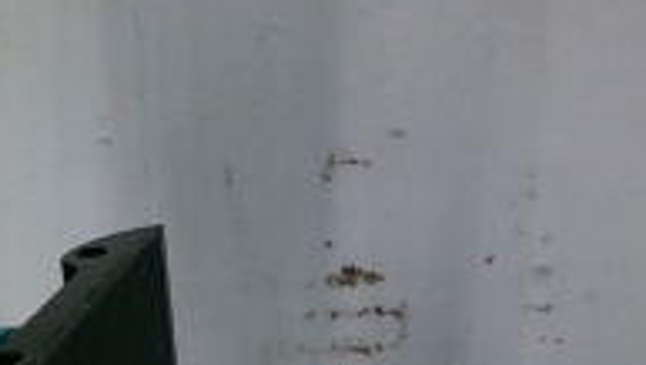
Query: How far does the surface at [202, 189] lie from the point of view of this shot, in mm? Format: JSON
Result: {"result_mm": 221}
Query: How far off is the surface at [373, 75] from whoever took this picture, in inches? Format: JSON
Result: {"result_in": 8.3}
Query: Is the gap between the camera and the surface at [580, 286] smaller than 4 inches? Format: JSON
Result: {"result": false}
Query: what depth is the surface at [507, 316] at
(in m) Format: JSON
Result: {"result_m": 0.206}
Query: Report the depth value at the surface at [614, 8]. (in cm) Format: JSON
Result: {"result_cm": 19.7}
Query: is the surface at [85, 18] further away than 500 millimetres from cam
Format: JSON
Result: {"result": false}
